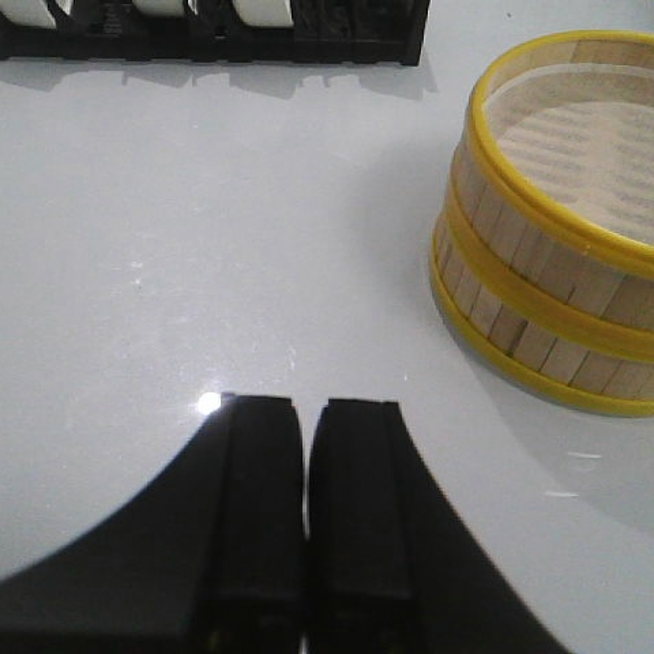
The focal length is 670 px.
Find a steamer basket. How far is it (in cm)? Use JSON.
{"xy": [586, 258], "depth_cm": 33.2}
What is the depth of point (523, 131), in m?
0.43
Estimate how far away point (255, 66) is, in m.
0.64
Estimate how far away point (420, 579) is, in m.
0.07
